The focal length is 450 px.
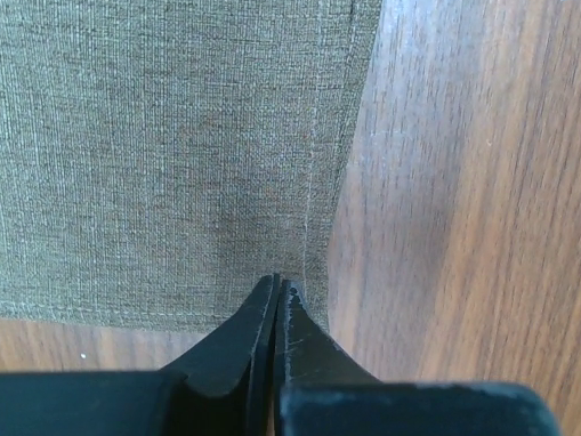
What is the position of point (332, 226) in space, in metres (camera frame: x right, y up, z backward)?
(0.015, -0.003, -0.155)

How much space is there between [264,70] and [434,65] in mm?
53

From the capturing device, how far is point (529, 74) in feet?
0.454

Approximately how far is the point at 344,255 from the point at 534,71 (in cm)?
8.7

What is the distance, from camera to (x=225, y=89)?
0.452ft

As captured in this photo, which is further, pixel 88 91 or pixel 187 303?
pixel 187 303

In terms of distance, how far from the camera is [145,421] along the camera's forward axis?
0.032 m

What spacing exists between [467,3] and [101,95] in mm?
115

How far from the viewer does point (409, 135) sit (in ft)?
0.474

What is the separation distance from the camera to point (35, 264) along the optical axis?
0.158 m

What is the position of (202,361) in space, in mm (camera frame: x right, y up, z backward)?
(-16, -26, -80)

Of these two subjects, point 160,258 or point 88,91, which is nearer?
point 88,91

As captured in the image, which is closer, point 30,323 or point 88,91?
point 88,91

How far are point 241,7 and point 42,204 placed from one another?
91 mm

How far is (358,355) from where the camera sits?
0.176 metres

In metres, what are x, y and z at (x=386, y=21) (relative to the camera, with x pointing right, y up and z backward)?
(0.029, 0.059, -0.132)

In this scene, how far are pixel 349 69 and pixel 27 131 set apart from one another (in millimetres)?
103

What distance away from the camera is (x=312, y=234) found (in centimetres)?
15.6

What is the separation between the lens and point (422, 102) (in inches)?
5.55

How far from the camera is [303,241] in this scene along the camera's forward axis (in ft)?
0.515

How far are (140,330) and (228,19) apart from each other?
0.114m
